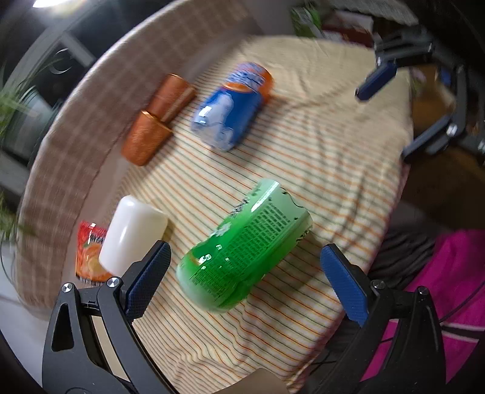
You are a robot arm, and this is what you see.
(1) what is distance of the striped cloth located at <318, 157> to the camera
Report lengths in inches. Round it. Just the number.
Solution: 8
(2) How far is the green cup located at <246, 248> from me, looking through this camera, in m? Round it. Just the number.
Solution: 0.13
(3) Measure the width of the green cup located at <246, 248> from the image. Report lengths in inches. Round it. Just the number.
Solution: 2
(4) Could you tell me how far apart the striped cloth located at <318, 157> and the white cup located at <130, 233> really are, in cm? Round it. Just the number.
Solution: 23
